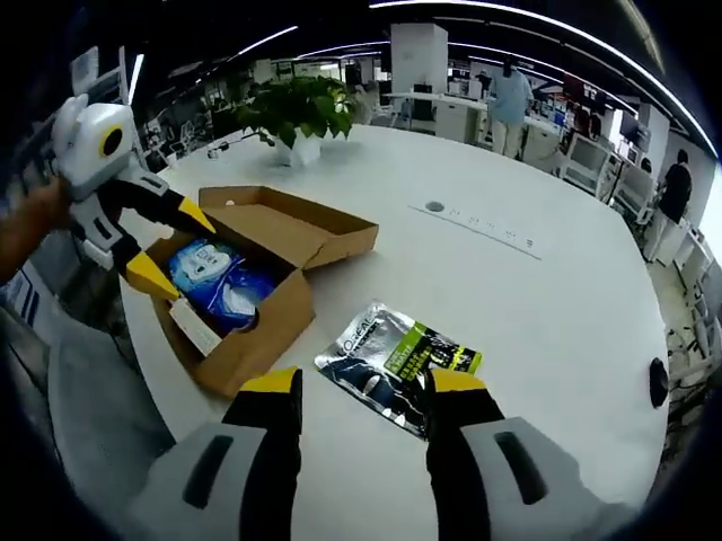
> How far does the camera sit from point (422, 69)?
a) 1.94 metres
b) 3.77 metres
b
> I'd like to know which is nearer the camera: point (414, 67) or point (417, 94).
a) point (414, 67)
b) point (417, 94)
b
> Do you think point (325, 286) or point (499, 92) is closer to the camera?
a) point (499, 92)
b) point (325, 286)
b
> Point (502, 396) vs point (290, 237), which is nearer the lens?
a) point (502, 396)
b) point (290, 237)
a
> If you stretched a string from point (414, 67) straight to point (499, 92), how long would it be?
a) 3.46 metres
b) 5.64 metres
a
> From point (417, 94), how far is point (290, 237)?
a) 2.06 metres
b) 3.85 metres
b
